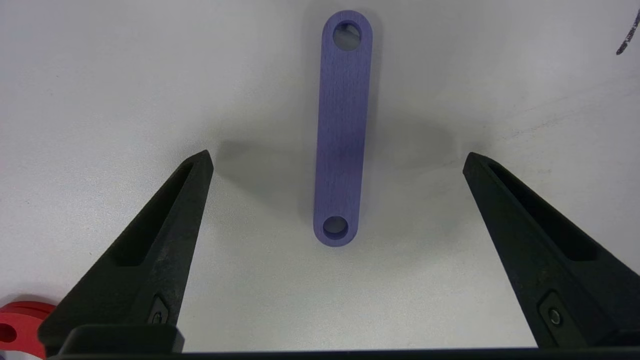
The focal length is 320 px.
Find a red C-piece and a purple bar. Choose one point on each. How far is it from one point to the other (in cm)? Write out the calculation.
Red C-piece: pixel (15, 330), depth ≈ 13.9 cm
Purple bar: pixel (341, 130), depth ≈ 12.0 cm
Offset in the image plane ≈ 16.3 cm
Depth offset = 13.9 - 12.0 = 1.9 cm
Distance = √(offset in the image plane² + depth offset²) = √(16.3² + 1.9²) = 16.4 cm
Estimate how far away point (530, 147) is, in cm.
13.0
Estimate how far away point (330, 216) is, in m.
0.127
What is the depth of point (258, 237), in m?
0.139
